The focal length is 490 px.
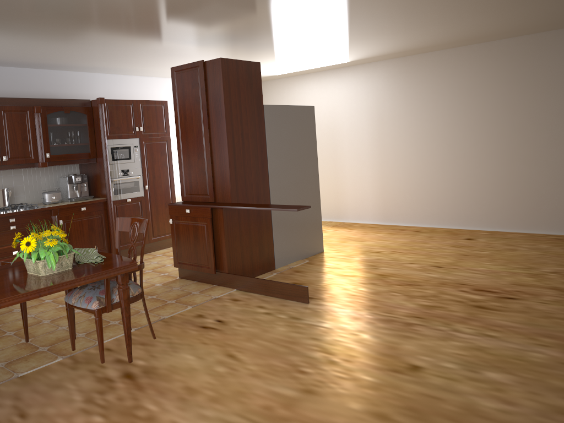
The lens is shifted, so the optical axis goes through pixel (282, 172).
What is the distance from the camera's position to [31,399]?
2778 mm

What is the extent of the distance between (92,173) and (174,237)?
5.94 ft

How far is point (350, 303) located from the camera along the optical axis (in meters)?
3.99

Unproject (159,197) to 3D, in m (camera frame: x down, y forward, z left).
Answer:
(0.34, 6.59, 1.66)

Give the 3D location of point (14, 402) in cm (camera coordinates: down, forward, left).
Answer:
(130, 275, 151)

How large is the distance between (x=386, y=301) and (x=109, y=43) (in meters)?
3.56

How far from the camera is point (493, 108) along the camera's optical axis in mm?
6283

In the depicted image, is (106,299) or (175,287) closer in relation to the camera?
(106,299)

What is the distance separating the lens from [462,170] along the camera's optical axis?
6.61 meters

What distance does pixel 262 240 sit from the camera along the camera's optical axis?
198 inches

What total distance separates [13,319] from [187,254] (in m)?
1.60

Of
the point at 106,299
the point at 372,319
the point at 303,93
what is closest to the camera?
the point at 106,299

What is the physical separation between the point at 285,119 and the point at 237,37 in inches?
39.9

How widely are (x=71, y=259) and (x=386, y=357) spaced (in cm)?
193

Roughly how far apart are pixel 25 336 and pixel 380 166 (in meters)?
5.43

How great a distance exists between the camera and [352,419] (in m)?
2.35

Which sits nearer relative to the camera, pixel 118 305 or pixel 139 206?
pixel 118 305

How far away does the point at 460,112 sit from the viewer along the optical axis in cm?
655

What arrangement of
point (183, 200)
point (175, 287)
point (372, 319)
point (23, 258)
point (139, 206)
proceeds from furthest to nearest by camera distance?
point (139, 206)
point (183, 200)
point (175, 287)
point (372, 319)
point (23, 258)

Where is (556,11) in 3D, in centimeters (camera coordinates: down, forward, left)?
(-159, 480, -270)

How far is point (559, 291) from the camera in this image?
155 inches

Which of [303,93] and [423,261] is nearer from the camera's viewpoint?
[423,261]

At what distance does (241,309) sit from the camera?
4.04m
